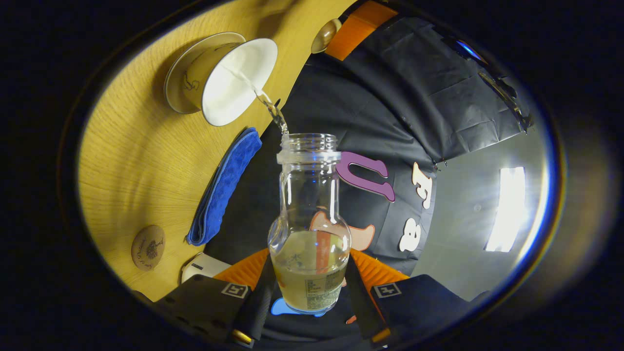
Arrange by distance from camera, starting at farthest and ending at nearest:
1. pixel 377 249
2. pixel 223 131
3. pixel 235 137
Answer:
1. pixel 377 249
2. pixel 235 137
3. pixel 223 131

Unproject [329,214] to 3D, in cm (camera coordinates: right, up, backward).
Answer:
(1.1, -2.6, -10.0)

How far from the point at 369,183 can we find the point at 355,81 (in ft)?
2.309

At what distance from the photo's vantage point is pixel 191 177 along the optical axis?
23.1 cm

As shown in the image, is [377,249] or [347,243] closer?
[347,243]

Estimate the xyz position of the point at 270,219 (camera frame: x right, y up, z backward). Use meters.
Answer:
(-0.157, -0.169, -0.542)

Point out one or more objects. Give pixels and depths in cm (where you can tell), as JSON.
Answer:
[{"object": "teacup", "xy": [222, 78]}, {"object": "bottle", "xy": [310, 234], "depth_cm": 9.4}, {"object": "round brown coaster", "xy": [148, 247]}]

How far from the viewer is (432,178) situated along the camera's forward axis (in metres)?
1.089

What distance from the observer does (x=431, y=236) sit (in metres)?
1.256

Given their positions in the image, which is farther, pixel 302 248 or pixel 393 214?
pixel 393 214

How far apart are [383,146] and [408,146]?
0.286 m

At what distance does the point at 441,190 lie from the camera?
1337mm

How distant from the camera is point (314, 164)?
0.092m

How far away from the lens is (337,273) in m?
0.095

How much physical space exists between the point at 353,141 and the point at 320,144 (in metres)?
0.773

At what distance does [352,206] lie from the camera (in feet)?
2.177

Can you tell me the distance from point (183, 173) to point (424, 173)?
1437 mm

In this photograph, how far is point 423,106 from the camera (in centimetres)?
64.5
